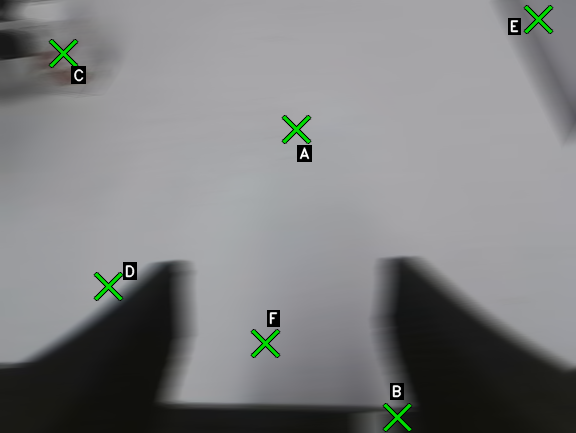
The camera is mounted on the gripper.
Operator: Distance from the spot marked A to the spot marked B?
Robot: About 29.2 cm.
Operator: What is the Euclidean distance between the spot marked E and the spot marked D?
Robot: About 62.2 cm.
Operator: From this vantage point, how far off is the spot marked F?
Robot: About 34.3 cm.
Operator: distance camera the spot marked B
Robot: About 32.8 cm.
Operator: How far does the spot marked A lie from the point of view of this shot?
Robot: About 48.3 cm.
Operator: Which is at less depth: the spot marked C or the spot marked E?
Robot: The spot marked C.
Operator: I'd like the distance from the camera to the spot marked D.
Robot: About 36.7 cm.
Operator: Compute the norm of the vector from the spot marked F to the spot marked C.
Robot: About 34.7 cm.
